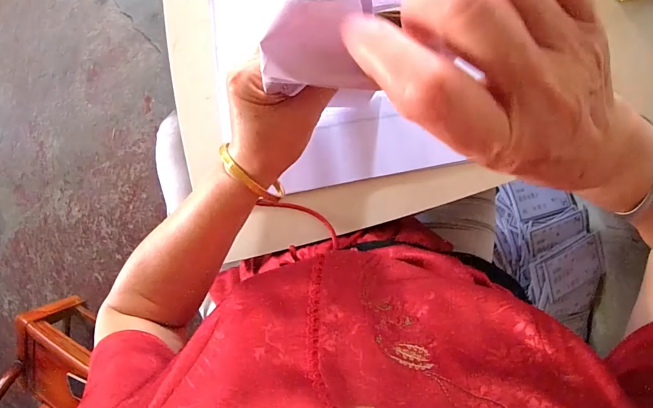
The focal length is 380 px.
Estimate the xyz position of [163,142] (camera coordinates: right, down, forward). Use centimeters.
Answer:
(-27.3, -9.7, 58.8)

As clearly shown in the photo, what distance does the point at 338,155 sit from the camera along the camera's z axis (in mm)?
412

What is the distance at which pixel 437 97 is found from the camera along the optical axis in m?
0.096

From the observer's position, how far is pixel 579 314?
0.926 metres

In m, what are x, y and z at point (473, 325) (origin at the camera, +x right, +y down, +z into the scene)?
(0.098, 0.085, 0.236)

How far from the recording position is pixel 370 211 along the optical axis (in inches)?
16.85

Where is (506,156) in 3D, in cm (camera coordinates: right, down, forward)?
(6.0, -1.4, 11.5)

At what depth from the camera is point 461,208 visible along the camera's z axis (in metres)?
0.557

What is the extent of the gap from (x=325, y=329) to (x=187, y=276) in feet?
0.440

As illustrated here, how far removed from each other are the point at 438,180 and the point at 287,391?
298 millimetres

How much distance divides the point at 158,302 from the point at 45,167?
1.276 metres

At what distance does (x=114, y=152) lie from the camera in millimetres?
1122

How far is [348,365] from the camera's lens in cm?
22.4

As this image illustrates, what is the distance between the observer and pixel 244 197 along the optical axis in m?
0.292

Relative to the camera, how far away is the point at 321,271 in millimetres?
311

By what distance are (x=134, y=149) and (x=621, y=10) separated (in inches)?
52.06
